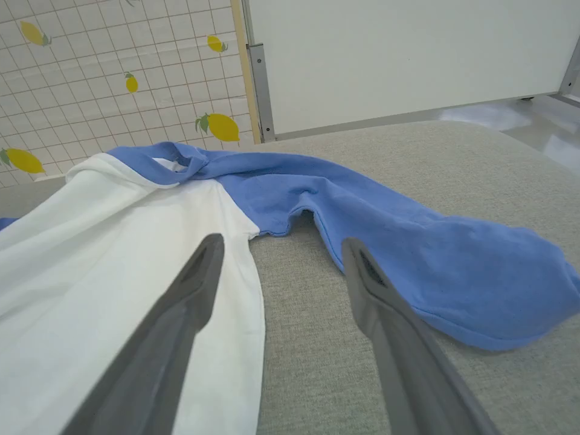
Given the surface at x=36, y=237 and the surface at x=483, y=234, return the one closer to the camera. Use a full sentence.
Looking at the surface at x=36, y=237 and the surface at x=483, y=234, what sits nearer the lens is the surface at x=483, y=234.
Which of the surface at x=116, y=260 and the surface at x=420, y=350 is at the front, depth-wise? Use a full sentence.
Between the surface at x=420, y=350 and the surface at x=116, y=260, the nearer to the camera turns out to be the surface at x=420, y=350.
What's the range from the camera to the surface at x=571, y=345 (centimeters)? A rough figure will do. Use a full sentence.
From the look of it, the surface at x=571, y=345 is 16 centimetres from the camera.
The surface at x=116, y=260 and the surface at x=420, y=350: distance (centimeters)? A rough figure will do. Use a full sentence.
In the real scene, the surface at x=116, y=260 and the surface at x=420, y=350 are separated by 20 centimetres, point to point.
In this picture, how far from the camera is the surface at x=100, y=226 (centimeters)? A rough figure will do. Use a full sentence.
The distance from the camera to the surface at x=100, y=226 is 24 centimetres.
